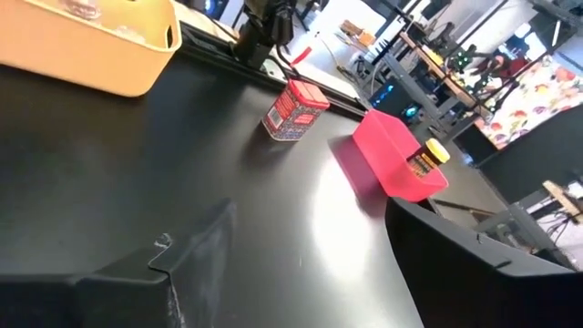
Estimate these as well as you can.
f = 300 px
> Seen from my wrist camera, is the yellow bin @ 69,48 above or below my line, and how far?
up: 58 mm
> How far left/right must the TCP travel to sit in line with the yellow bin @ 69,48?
left: 208 mm
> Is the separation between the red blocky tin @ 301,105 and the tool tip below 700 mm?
yes
